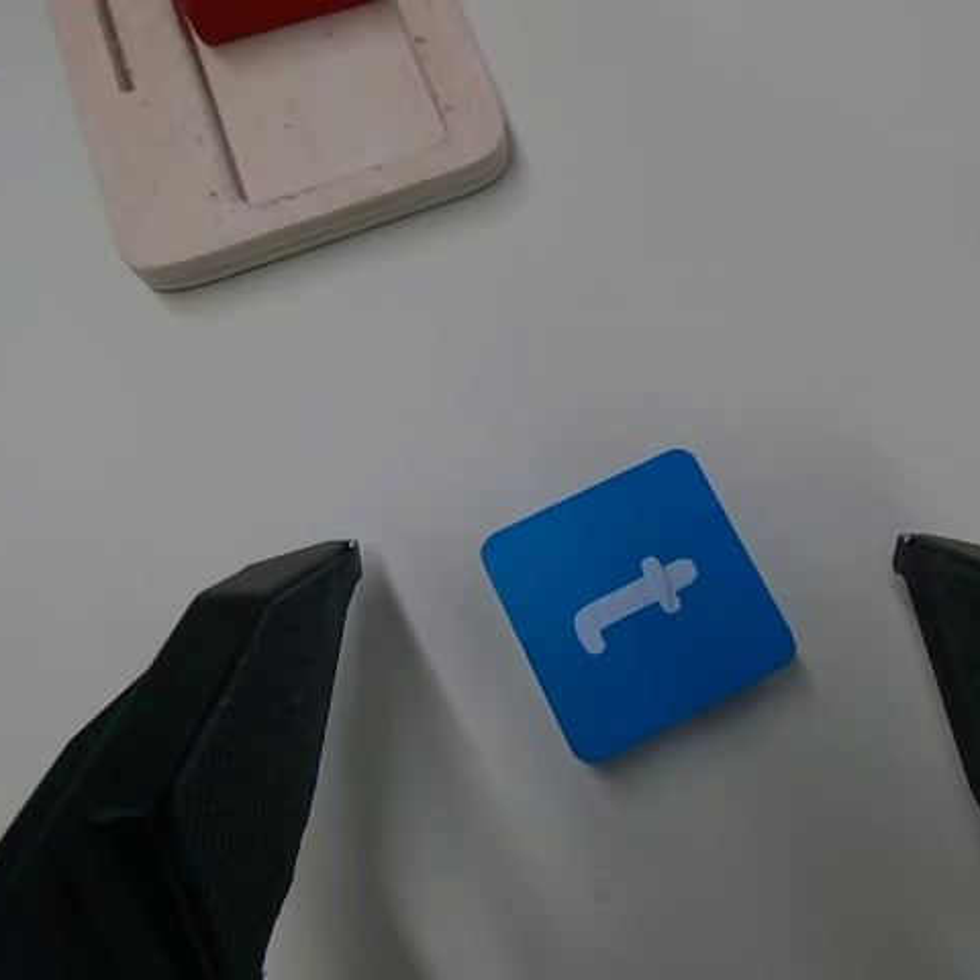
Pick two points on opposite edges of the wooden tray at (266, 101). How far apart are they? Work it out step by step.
Real size ≈ 6.2 cm
Opposite edges: (93, 151), (474, 43)
Apparent size = sqrt((474 - 93)^2 + (151 - 43)^2) = 396 px
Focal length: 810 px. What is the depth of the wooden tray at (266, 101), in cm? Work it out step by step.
Distance from the camera = focal length * real size / apparent size = 810 * 6.2 / 396 = 12.7 cm
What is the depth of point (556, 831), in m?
0.103
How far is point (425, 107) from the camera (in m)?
0.128
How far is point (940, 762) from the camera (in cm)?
10.2
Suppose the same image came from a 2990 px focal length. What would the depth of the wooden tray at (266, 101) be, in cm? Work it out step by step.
Distance from the camera = focal length * real size / apparent size = 2990 * 6.2 / 396 = 46.8 cm
